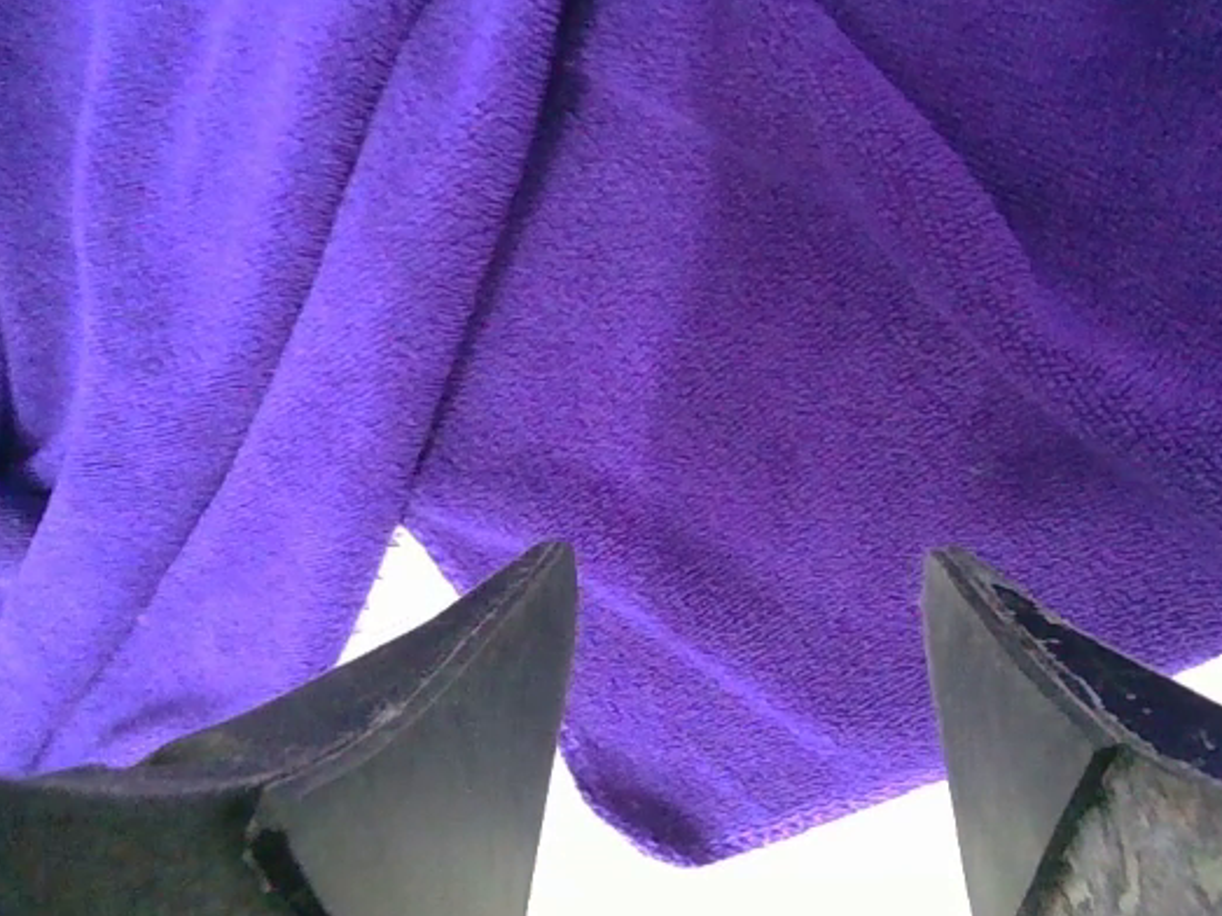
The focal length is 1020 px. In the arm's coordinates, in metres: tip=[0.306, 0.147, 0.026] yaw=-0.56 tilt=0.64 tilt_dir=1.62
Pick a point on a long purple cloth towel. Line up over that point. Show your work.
Long purple cloth towel: at (767, 230)
Going straight down, the gripper lands at: (798, 504)
Error right in the image ≈ -0.005 m
Error up in the image ≈ 0.044 m
Image right, in the arm's axes = (cos(yaw), sin(yaw)) = (cos(-0.56), sin(-0.56)) = (0.847, -0.531)
Image up, in the arm's axes = (-sin(yaw), cos(yaw)) = (0.531, 0.847)
Move = error right × image right + error up × image up = -0.005 × (0.847, -0.531) + 0.044 × (0.531, 0.847) = (0.019, 0.040) m
Target = tip + move = (0.306, 0.147) + (0.019, 0.040) = (0.325, 0.187) m
Distance to move = √(0.019² + 0.040²) = 0.044 m
Lined up before moving (within 0.02 m)? 0.044 ≥ 0.02, so no
